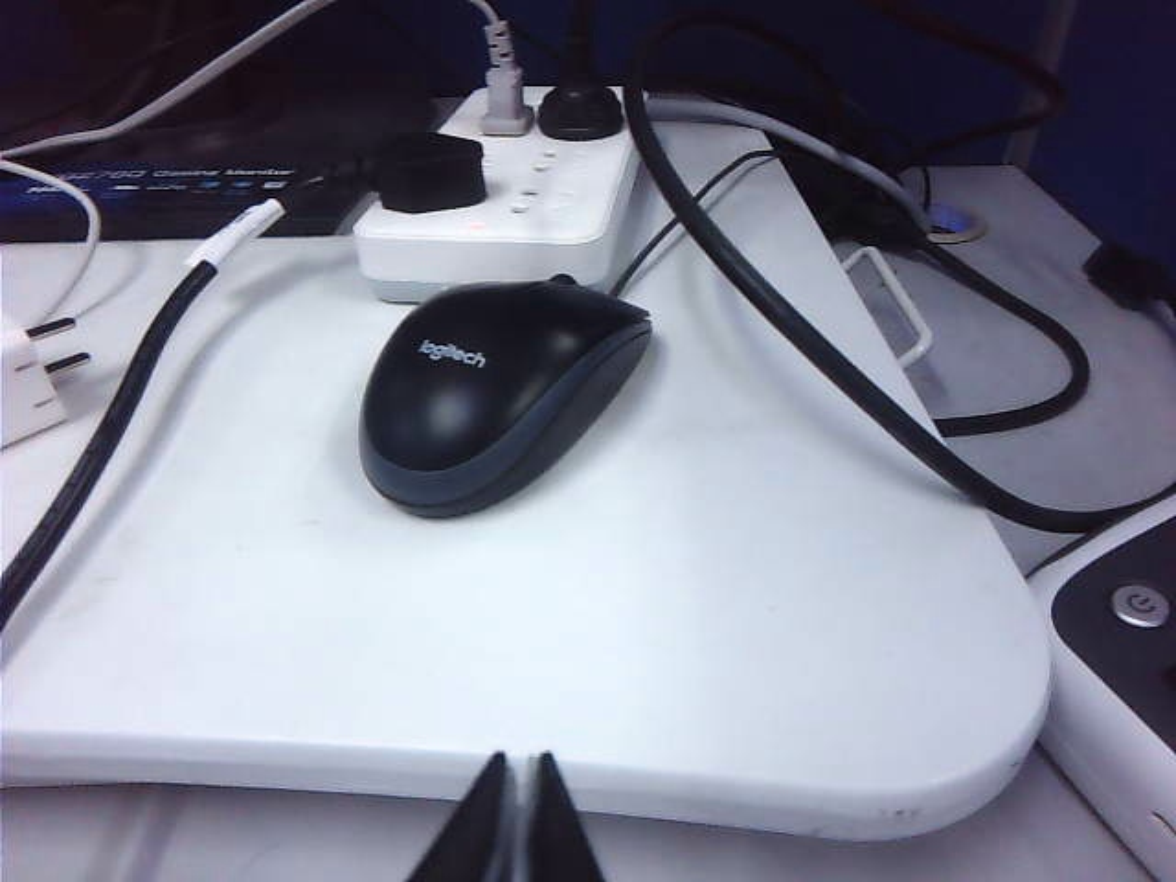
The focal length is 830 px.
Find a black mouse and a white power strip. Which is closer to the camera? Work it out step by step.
Black mouse: pixel (497, 375), depth ≈ 22.0 cm
White power strip: pixel (548, 219), depth ≈ 30.0 cm
Compare the depths: 22.0 < 30.0
Closer to the camera: black mouse
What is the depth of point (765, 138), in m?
0.447
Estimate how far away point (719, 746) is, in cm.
16.5
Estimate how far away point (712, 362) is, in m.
0.275
